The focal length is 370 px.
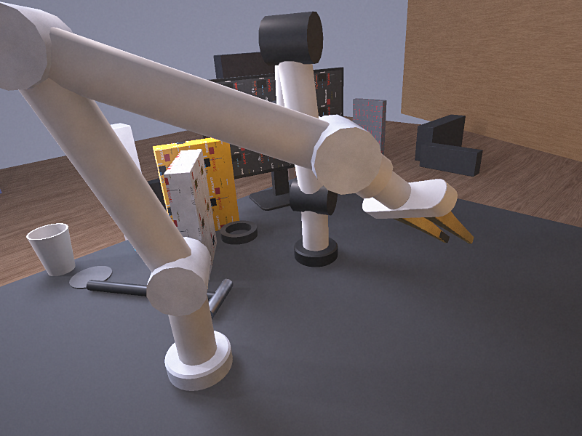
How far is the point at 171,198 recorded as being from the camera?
2.640 feet

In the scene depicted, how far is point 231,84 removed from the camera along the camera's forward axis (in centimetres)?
113.4

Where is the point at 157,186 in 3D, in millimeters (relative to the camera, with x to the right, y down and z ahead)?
(-890, -211, 2482)

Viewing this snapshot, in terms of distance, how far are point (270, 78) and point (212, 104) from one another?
0.81 metres

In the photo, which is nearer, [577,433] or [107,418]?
[577,433]

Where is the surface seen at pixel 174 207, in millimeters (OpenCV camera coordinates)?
(-254, -23, 814)

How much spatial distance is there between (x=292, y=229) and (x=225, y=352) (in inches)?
20.98

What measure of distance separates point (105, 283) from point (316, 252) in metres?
0.50

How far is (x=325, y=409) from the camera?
0.56 m

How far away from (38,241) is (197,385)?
0.59m

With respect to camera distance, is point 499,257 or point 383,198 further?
point 499,257

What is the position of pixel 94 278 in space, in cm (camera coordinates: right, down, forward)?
(-49.1, 15.2, 93.0)

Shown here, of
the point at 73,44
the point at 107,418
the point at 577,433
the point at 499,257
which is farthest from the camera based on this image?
the point at 499,257

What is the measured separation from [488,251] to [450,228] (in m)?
0.47

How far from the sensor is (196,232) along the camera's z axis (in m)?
0.84

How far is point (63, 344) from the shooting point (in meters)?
0.73

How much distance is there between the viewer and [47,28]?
406mm

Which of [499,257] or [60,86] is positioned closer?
[60,86]

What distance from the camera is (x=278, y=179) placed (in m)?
1.33

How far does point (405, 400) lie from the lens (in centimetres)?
57.1

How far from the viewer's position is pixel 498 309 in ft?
2.45

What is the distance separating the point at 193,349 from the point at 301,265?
1.295 feet

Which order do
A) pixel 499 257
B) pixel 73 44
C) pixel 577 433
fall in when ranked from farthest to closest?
pixel 499 257 > pixel 577 433 > pixel 73 44
